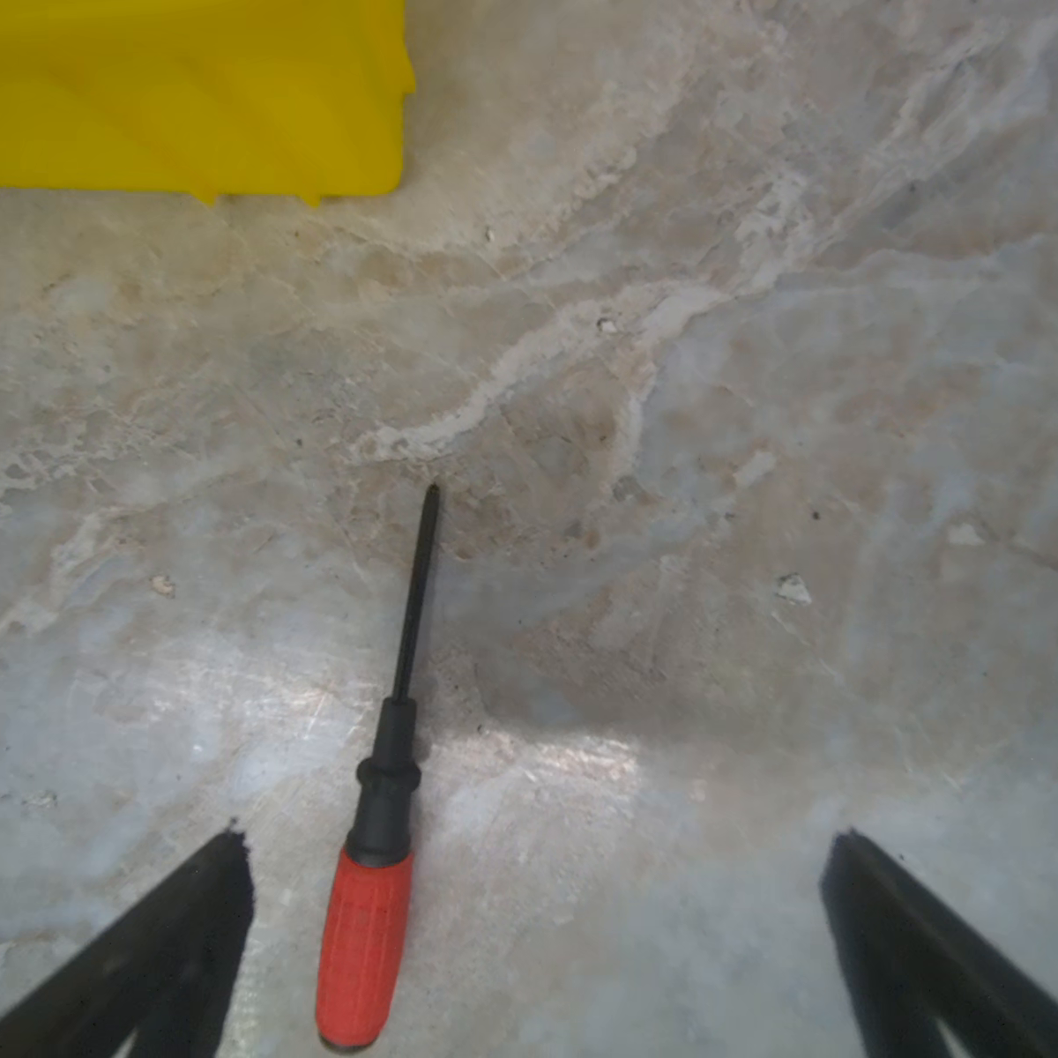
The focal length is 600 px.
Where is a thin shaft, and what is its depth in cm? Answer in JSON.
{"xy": [428, 512], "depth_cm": 13.8}
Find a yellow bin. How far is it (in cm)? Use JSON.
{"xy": [205, 97], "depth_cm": 9.8}
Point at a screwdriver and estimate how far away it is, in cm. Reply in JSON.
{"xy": [376, 861], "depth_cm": 13.4}
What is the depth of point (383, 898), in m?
0.134
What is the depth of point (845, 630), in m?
0.145
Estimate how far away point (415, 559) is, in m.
0.139
